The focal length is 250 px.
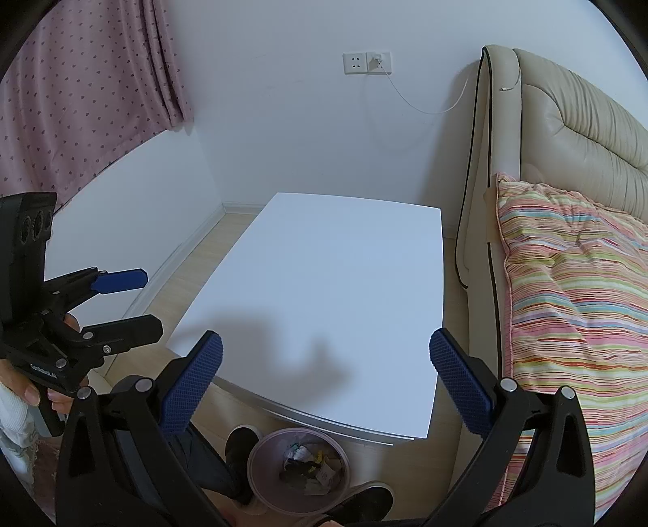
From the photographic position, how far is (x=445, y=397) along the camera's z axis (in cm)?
59.3

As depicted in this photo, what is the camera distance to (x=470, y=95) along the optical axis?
2.000ft

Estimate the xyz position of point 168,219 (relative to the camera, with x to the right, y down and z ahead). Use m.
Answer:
(-0.782, -0.216, 1.062)

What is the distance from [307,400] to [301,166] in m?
1.024

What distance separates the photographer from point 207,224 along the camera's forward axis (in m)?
1.320

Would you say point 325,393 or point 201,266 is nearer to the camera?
point 325,393

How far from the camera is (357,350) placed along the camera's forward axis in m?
0.268

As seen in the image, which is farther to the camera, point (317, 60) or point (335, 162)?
point (335, 162)

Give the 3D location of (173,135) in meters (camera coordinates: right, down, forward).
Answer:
(-0.745, -0.630, 0.954)

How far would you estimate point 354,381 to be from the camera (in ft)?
0.796

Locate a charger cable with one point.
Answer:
[405,97]

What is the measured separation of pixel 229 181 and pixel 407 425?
4.472 feet

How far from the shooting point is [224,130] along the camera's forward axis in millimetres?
1031

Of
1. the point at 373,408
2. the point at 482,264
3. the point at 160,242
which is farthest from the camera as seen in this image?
the point at 160,242

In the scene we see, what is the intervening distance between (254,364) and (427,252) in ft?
0.954

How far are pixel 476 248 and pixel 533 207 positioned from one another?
279 millimetres

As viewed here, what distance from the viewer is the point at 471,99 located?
2.036 ft

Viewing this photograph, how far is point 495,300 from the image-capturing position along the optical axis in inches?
17.95
